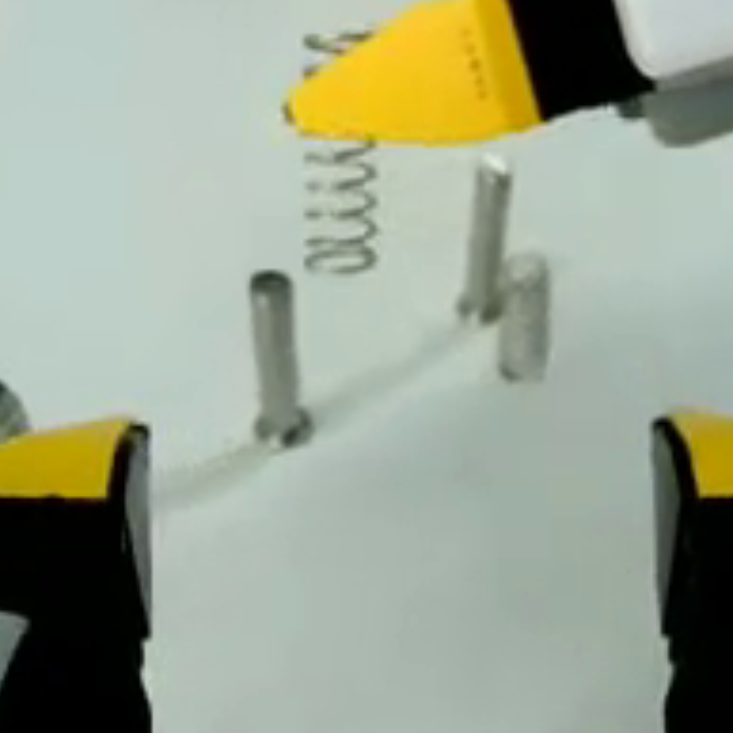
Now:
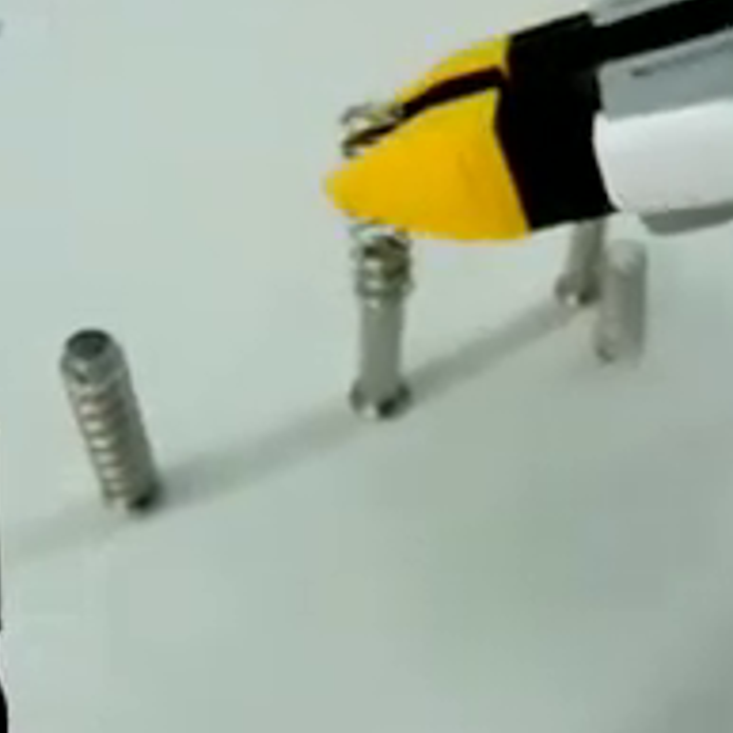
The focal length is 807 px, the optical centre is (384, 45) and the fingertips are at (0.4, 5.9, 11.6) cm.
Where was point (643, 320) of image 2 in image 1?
[546, 335]
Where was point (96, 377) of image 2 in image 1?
out of view
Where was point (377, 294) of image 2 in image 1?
[272, 327]
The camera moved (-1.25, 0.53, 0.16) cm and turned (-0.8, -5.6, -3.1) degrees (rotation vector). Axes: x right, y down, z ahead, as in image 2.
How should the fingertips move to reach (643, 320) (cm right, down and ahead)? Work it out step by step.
In image 1: (546, 335)
Lens distortion: too large to triangulate
Depth by eye ≈ 24.5 cm
Right of the camera ≈ 8.5 cm
Down from the camera ≈ 9.0 cm
Offset = (right, down, depth) - fingertips = (8.5, 9.0, 24.5) - (0.4, 5.9, 11.6) = (8.1, 3.1, 12.9) cm
Would the fingertips close on that exact spot? no
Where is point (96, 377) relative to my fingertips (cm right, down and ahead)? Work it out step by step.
In image 1: out of view, so can't triangulate
Depth by eye ≈ 15.8 cm
Right of the camera ≈ -6.3 cm
Down from the camera ≈ 7.3 cm
Offset = (right, down, depth) - fingertips = (-6.3, 7.3, 15.8) - (0.4, 5.9, 11.6) = (-6.7, 1.4, 4.2) cm
Would the fingertips close on that exact spot? no
